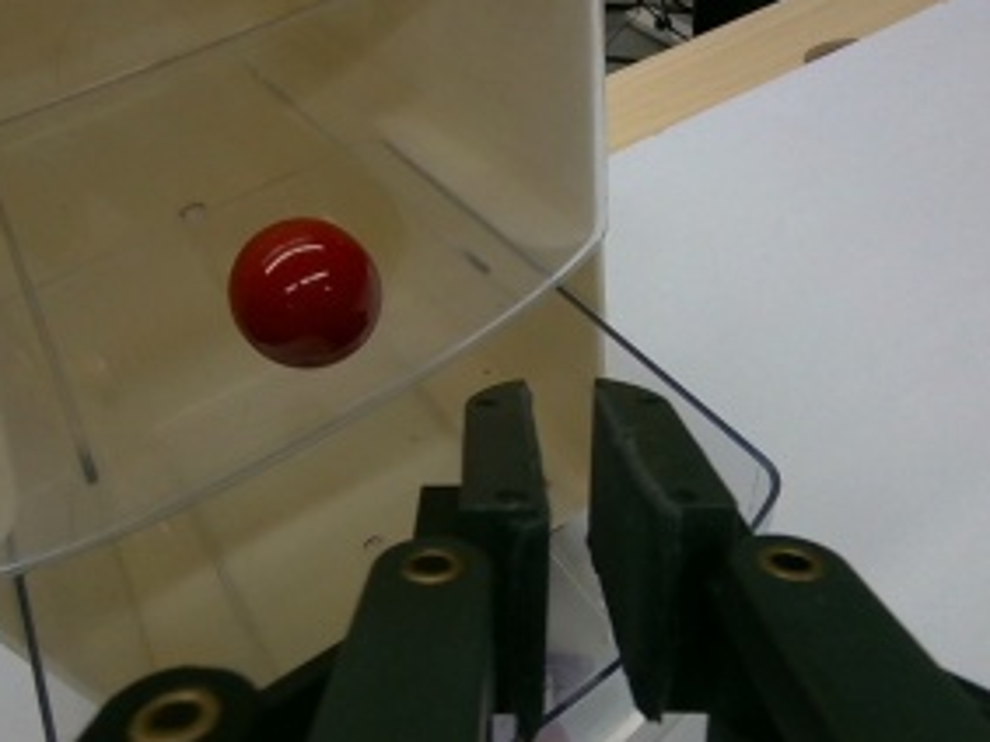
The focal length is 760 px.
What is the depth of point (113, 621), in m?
0.192
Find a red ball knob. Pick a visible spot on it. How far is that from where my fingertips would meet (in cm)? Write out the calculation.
Where the fingertips would meet: pixel (565, 442), depth ≈ 11.4 cm
Red ball knob: pixel (302, 288), depth ≈ 8.6 cm
Forward = object depth - fingertip depth = 8.6 - 11.4 = -2.8 cm
Right of the fingertips ≈ -3.2 cm
Down from the fingertips ≈ -1.9 cm
Straight-line distance = √(forward² + right² + down²) = √((-2.8)² + (-3.2)² + (-1.9)²) = 4.7 cm
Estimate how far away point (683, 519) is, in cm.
7.3
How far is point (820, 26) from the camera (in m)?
0.456
